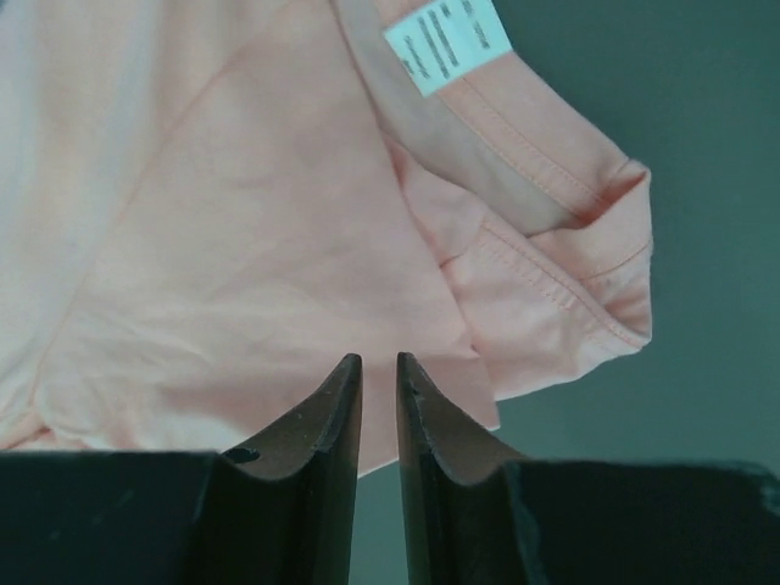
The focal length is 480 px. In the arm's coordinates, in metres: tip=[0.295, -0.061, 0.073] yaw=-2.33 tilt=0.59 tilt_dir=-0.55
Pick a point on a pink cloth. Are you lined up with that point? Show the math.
Pink cloth: pixel (239, 204)
Where the gripper would land: (396, 310)
Offset right in the picture ≈ -0.063 m
Offset up in the picture ≈ 0.042 m
Picture right, in the arm's axes = (cos(yaw), sin(yaw)) = (cos(-2.33), sin(-2.33)) = (-0.688, -0.725)
Picture up, in the arm's axes = (-sin(yaw), cos(yaw)) = (0.725, -0.688)
Move = offset right × picture right + offset up × picture up = -0.063 × (-0.688, -0.725) + 0.042 × (0.725, -0.688) = (0.074, 0.017) m
New position = tip + move = (0.295, -0.061) + (0.074, 0.017) = (0.369, -0.044) m
Length of the move = √(0.074² + 0.017²) = 0.076 m
Lined up (within 0.02 m)? 0.076 ≥ 0.02, so no
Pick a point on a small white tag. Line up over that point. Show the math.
Small white tag: pixel (447, 37)
Where the gripper would land: (396, 310)
Offset right in the picture ≈ 0.017 m
Offset up in the picture ≈ 0.100 m
Picture right, in the arm's axes = (cos(yaw), sin(yaw)) = (cos(-2.33), sin(-2.33)) = (-0.688, -0.725)
Picture up, in the arm's axes = (-sin(yaw), cos(yaw)) = (0.725, -0.688)
Move = offset right × picture right + offset up × picture up = 0.017 × (-0.688, -0.725) + 0.100 × (0.725, -0.688) = (0.061, -0.081) m
New position = tip + move = (0.295, -0.061) + (0.061, -0.081) = (0.356, -0.142) m
Length of the move = √(0.061² + (-0.081)²) = 0.101 m
Lined up already (within 0.02 m)? 0.101 ≥ 0.02, so no
